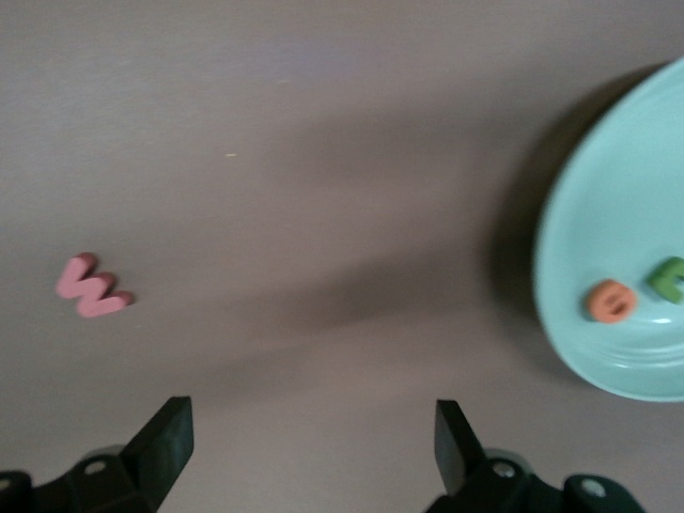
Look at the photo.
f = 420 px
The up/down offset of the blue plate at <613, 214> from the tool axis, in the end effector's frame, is 0.076 m up.
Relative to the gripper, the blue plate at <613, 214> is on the right.
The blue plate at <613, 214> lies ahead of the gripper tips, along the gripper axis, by 0.070 m.
